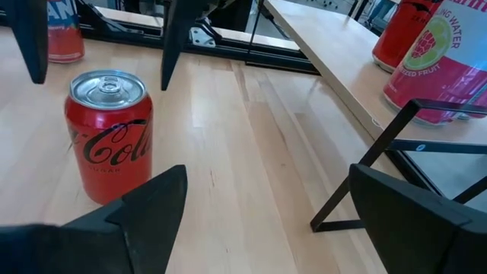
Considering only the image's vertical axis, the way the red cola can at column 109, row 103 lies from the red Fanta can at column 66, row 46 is down.
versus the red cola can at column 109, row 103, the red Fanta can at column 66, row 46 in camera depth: farther
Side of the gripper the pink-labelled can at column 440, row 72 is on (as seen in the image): right
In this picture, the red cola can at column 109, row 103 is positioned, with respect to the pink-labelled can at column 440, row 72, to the left.
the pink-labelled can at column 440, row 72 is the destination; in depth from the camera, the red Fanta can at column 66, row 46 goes closer
